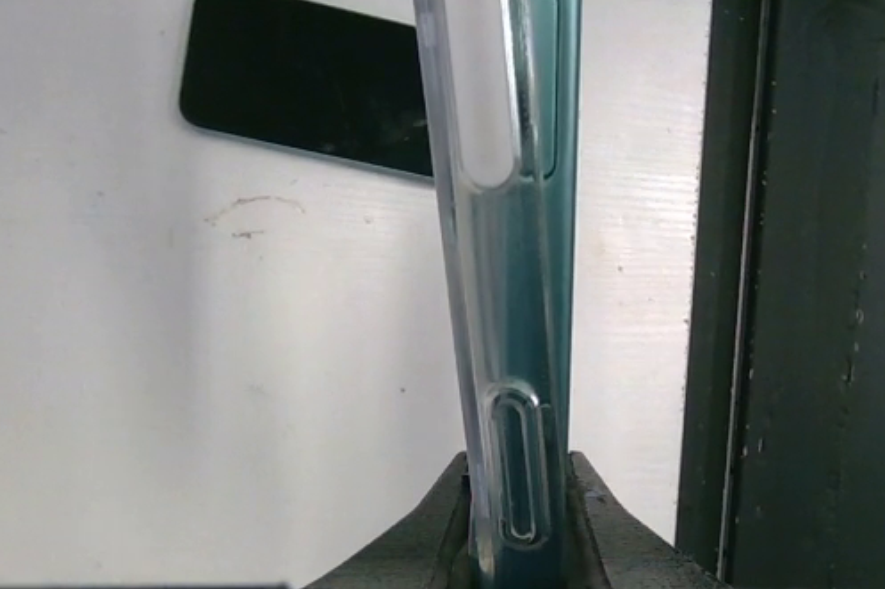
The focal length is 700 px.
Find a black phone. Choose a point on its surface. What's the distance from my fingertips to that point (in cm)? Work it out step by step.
Where the fingertips would meet: pixel (528, 466), depth ~ 14.9 cm
Black phone: pixel (284, 72), depth ~ 33.1 cm
Ahead = object depth - fingertip depth = 33.1 - 14.9 = 18.2 cm
Right of the fingertips ~ -11.6 cm
Down from the fingertips ~ -16.6 cm
Straight-line distance = sqrt(ahead**2 + right**2 + down**2) = sqrt(18.2**2 + (-11.6)**2 + (-16.6)**2) = 27.2 cm
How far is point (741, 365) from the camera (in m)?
0.391
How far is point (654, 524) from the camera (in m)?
0.392
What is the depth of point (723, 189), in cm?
37.6
